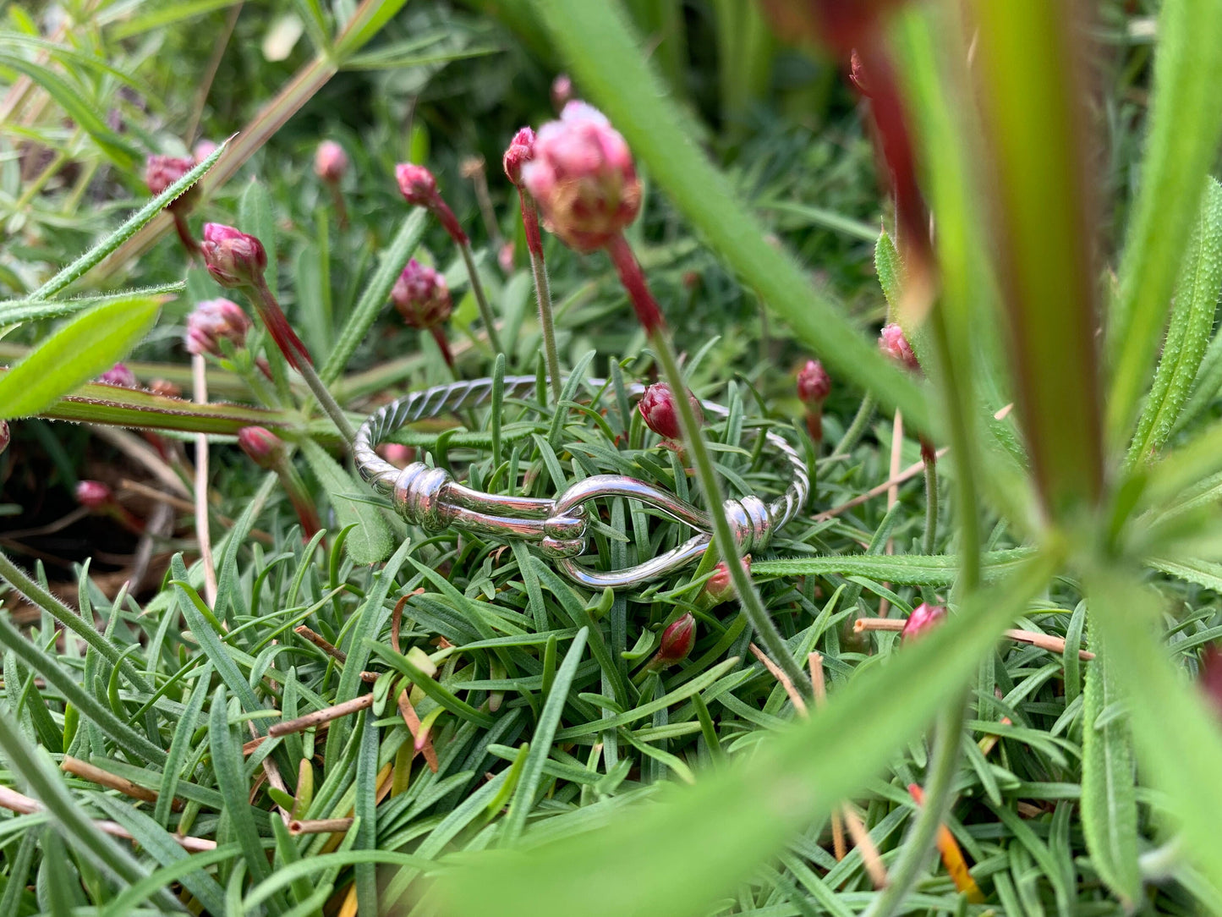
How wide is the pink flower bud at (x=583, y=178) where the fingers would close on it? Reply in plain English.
The pink flower bud at (x=583, y=178) is approximately 1.4cm in width.
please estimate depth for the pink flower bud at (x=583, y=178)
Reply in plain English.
The camera sees the pink flower bud at (x=583, y=178) at a depth of 11.6cm.
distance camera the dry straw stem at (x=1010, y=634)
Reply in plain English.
In this image, the depth of the dry straw stem at (x=1010, y=634) is roughly 17.2cm.
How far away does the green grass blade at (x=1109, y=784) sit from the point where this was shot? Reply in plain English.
The green grass blade at (x=1109, y=784) is at a depth of 14.2cm.
